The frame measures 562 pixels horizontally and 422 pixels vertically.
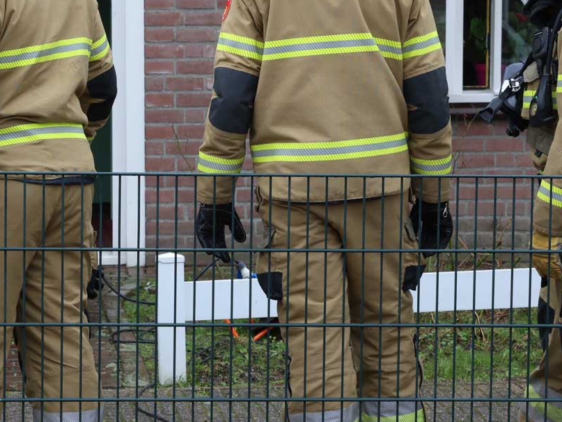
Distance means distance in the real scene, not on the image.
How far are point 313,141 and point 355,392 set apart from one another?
754mm

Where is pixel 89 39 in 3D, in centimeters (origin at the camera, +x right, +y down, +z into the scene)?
(-61, -54, 456)

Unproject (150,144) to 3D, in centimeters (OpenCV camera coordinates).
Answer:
(-77, -39, 854)

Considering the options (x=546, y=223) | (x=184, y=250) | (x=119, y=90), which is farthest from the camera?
(x=119, y=90)

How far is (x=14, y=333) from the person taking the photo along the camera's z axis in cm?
453

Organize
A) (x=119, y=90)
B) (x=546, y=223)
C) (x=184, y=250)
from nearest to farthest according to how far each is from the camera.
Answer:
(x=184, y=250) → (x=546, y=223) → (x=119, y=90)

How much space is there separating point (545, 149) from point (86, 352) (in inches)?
68.3

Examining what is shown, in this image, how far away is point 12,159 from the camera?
14.2 feet

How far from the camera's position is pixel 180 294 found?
19.9 ft

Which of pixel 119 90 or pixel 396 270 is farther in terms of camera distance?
pixel 119 90

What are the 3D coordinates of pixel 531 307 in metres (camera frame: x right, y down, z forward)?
(0.71, 0.27, 4.22)

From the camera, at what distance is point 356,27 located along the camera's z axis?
14.3ft

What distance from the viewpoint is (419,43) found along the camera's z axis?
451 centimetres

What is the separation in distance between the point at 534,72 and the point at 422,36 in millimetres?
636

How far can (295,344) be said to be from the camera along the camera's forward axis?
4319mm

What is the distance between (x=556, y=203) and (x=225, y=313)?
1.92 meters

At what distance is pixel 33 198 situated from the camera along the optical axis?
4.35 m

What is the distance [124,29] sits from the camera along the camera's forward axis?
851 cm

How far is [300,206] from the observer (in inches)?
172

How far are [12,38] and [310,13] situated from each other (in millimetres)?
901

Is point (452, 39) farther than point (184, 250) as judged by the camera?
Yes

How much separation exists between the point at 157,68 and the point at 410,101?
161 inches

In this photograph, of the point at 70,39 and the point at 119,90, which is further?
the point at 119,90
